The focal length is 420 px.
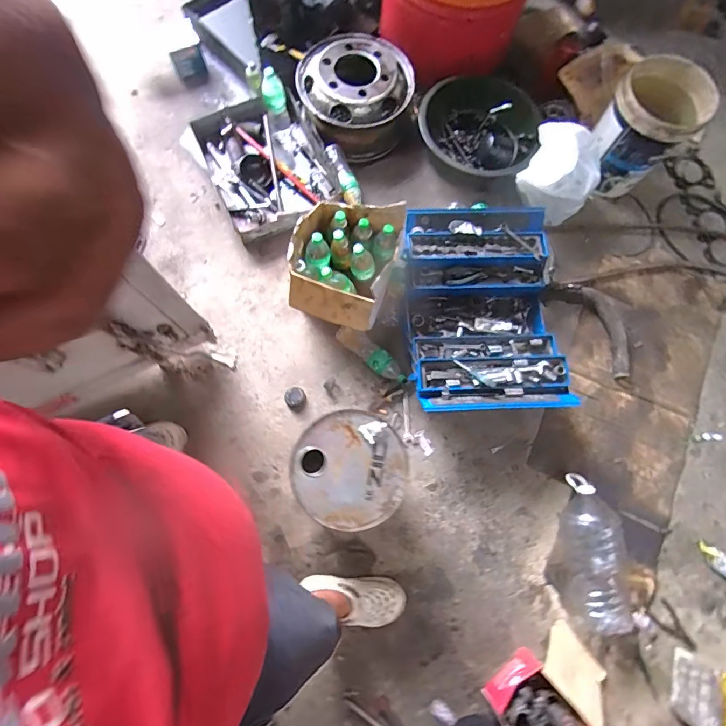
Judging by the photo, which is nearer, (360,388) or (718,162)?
(360,388)

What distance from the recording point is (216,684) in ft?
0.94

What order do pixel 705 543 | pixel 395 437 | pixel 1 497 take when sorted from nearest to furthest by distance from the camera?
pixel 1 497 → pixel 395 437 → pixel 705 543

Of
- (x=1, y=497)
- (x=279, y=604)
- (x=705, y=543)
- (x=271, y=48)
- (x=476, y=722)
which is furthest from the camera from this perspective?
(x=271, y=48)

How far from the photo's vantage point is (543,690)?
44.70 inches

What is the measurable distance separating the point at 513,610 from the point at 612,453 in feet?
1.98

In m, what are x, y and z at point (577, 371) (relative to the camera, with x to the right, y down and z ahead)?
(0.744, 0.029, 1.469)

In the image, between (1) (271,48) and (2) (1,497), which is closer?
(2) (1,497)

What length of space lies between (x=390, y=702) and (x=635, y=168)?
2.00 metres

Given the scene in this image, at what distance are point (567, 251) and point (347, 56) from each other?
1.13 metres

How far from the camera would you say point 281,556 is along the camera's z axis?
1.23 meters

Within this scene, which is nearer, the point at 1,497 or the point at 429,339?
the point at 1,497

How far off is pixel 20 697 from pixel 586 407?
1579 millimetres

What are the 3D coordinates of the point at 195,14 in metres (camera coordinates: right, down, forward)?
(-0.673, -1.399, 1.700)

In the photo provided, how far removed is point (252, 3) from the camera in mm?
1825

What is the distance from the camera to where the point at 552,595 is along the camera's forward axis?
50.82 inches

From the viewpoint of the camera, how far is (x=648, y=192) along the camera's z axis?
1764mm

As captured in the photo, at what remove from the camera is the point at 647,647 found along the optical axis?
4.094 feet

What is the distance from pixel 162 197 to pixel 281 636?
4.669 ft

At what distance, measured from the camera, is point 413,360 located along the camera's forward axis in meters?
1.31

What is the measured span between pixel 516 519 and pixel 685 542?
0.53 meters

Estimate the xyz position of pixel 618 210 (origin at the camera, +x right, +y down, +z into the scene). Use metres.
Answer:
(1.033, -0.616, 1.717)

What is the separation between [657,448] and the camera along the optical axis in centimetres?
141.1
